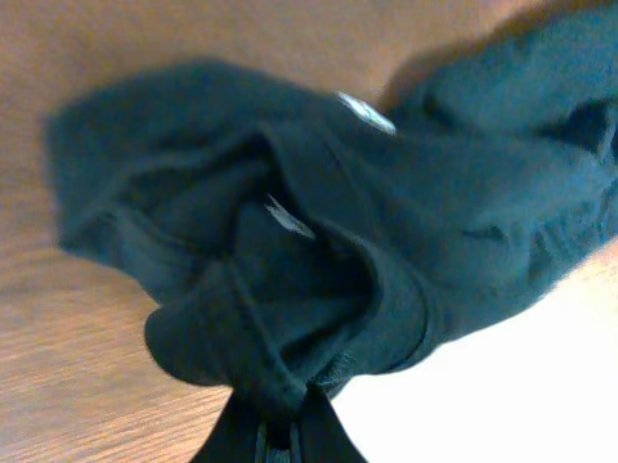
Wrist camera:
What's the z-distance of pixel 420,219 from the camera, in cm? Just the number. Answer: 21.3
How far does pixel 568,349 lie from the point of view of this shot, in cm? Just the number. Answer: 26.5
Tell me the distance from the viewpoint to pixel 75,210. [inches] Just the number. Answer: 6.2
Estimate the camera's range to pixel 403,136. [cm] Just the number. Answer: 21.6
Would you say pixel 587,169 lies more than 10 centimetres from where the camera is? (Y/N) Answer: Y
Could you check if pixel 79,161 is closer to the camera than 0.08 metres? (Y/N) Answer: N
